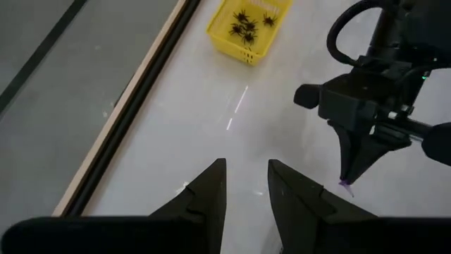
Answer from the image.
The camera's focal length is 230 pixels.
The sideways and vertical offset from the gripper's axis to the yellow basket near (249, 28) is 31mm right and 90mm up.
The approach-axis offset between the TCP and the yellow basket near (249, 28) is 401mm.
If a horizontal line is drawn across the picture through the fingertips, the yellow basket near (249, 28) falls above it.
